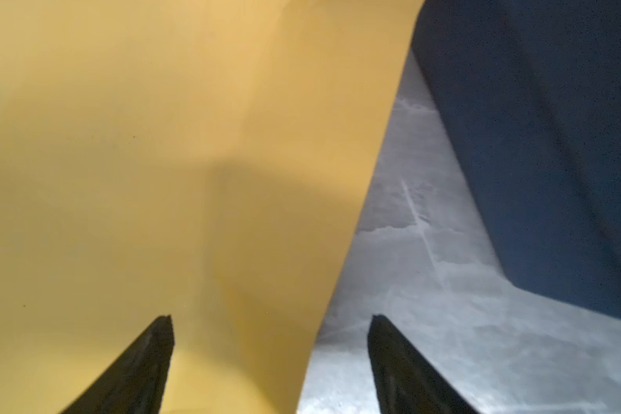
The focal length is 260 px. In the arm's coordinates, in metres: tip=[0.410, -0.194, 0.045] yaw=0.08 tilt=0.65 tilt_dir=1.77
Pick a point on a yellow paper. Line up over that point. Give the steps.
Yellow paper: at (153, 94)
Spot straight below the gripper: (280, 303)
Offset right in the image ≈ -0.068 m
Offset up in the image ≈ 0.103 m
Image right, in the arm's axes = (cos(yaw), sin(yaw)) = (cos(0.08), sin(0.08)) = (0.997, 0.080)
Image up, in the arm's axes = (-sin(yaw), cos(yaw)) = (-0.080, 0.997)
Move = offset right · image right + offset up · image up = -0.068 · (0.997, 0.080) + 0.103 · (-0.080, 0.997) = (-0.076, 0.097) m
Target = tip + move = (0.410, -0.194) + (-0.076, 0.097) = (0.334, -0.097) m
Length of the move = √((-0.076)² + 0.097²) = 0.123 m
Lined up to begin with (within 0.02 m)? 0.123 ≥ 0.02, so no
